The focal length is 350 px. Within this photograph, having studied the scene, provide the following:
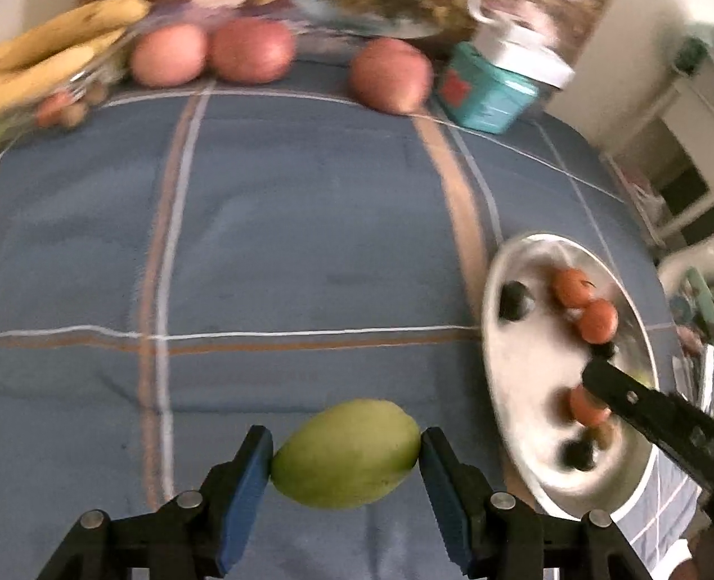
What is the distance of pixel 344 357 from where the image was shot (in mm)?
180

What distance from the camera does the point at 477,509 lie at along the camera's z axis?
0.212 feet

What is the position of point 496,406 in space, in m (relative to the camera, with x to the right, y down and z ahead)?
(0.073, 0.058, 0.162)

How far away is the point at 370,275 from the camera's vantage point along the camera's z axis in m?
0.21

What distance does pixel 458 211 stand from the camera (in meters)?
0.25

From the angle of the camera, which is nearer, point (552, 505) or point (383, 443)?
point (383, 443)

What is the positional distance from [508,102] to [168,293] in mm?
360

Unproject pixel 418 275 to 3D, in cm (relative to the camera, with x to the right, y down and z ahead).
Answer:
(3.9, -1.0, 21.9)

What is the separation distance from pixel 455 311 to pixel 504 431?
0.08 m

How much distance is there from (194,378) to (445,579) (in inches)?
6.95

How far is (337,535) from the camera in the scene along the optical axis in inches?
5.40

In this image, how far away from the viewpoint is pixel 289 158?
0.756ft

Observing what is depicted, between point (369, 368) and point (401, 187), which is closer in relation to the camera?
point (369, 368)

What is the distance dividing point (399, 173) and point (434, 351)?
138 mm

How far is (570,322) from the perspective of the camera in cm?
25.7

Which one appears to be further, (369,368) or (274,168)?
(274,168)

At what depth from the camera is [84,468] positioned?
11.1 cm

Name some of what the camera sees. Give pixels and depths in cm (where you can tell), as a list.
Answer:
- green mango (346,454): 9.1 cm
- teal box (491,92): 29.1 cm
- silver plate (505,396)
